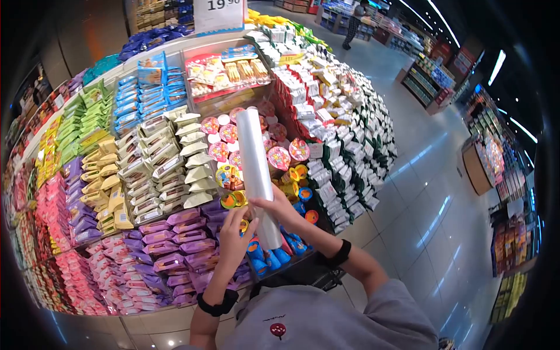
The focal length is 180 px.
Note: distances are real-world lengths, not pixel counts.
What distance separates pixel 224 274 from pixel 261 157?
0.839 feet

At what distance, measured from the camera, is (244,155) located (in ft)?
1.211

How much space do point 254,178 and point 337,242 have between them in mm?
222

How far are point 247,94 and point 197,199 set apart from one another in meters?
0.419

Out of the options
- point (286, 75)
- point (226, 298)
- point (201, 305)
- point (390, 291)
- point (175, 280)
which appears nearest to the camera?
point (390, 291)

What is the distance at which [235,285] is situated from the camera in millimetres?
478

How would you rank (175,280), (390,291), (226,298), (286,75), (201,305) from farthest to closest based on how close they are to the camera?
(286,75) > (175,280) > (226,298) > (201,305) > (390,291)

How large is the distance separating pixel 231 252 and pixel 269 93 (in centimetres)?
58.4

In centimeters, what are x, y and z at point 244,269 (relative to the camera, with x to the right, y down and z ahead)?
(-10.5, 31.8, 54.3)

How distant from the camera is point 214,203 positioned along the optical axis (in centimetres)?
49.8

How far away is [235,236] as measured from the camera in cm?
32.9

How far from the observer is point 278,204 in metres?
0.361

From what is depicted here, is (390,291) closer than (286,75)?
Yes

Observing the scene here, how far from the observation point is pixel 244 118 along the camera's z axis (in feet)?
1.193

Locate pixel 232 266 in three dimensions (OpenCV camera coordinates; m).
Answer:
(-0.085, 0.180, 0.319)

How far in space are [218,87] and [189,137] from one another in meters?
0.194

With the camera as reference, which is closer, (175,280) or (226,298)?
(226,298)

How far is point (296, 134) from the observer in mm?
606

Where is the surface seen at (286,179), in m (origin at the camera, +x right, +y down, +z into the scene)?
(0.035, 0.012, 0.576)

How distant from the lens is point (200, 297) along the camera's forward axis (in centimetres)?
30.4

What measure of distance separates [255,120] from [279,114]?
331mm

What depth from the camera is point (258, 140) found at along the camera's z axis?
0.375m

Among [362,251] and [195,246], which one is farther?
[195,246]
